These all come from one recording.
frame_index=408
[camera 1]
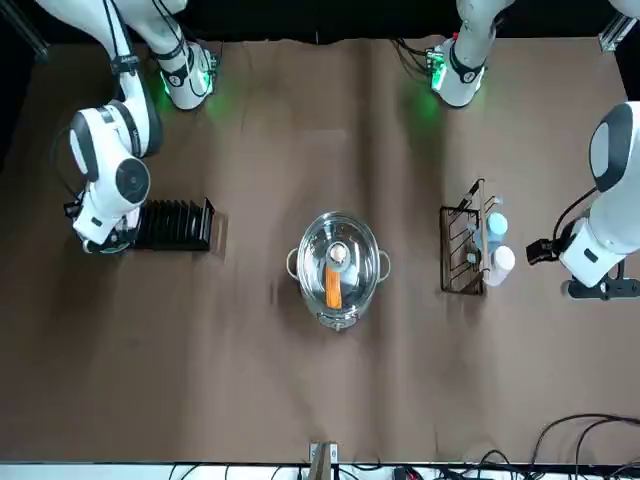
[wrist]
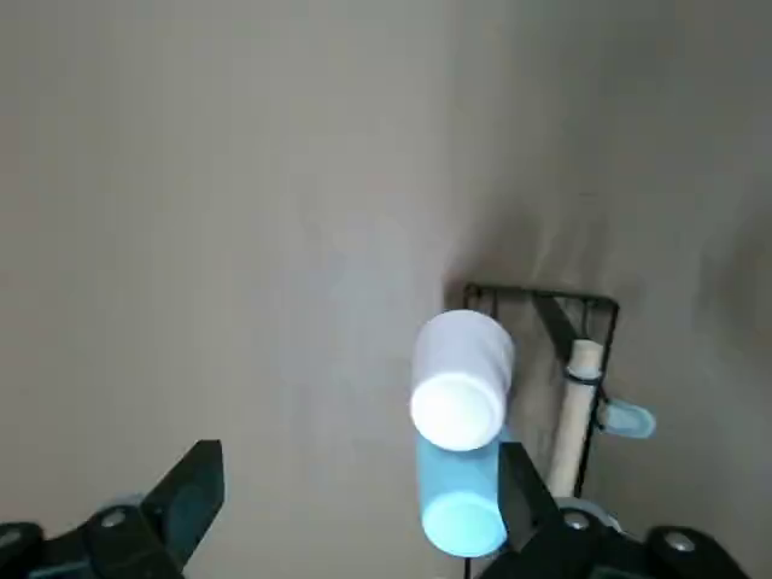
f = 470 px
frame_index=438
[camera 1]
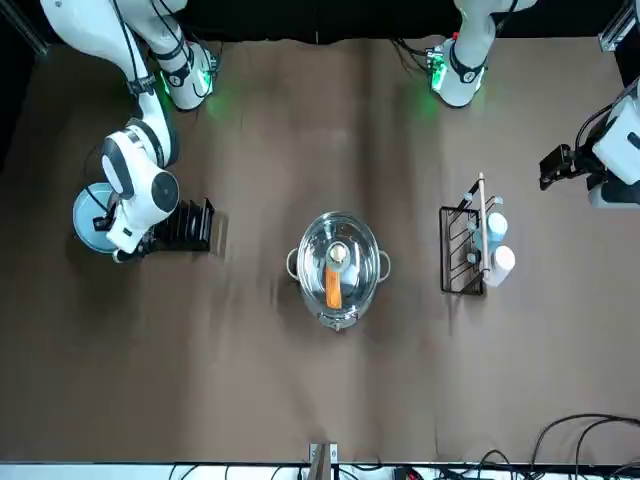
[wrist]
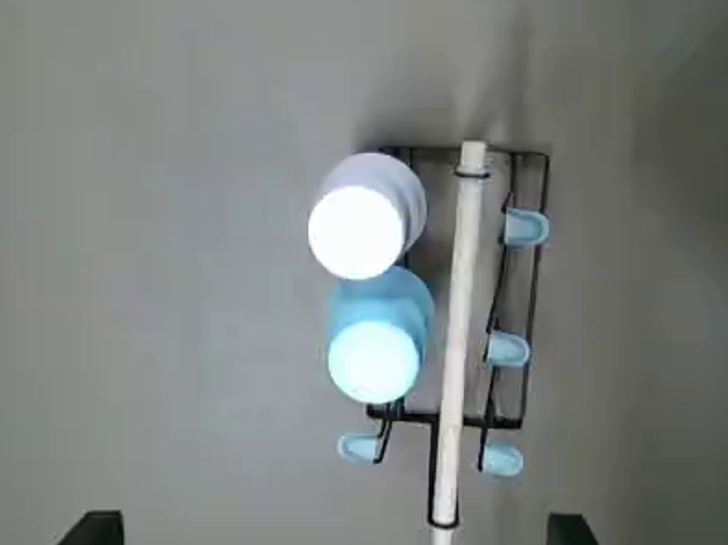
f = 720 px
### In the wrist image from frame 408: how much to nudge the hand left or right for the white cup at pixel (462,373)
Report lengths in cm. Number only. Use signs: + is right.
5.0

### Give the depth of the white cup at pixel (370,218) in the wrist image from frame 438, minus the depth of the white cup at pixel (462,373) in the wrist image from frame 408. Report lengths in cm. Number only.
14.2

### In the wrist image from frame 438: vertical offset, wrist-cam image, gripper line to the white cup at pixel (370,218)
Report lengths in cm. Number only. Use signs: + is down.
-5.9

